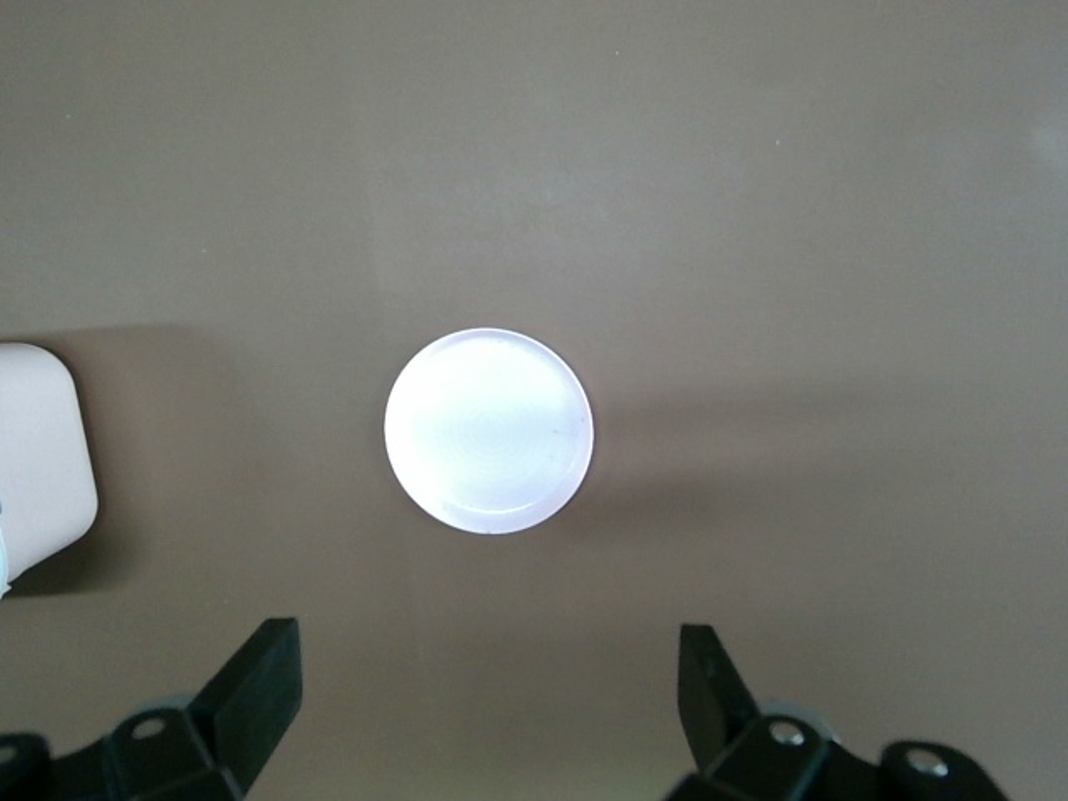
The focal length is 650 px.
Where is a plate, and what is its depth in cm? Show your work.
Location: (488, 409)
Opposite edges: (384, 431), (593, 431)
Apparent size = 593 - 384 = 209 px
Actual size ~ 18.6 cm
Distance = focal length * actual size / apparent size = 650 * 18.6 / 209 = 57.8 cm
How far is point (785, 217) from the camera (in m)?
0.53
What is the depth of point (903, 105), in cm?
51.1
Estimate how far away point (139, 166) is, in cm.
57.4
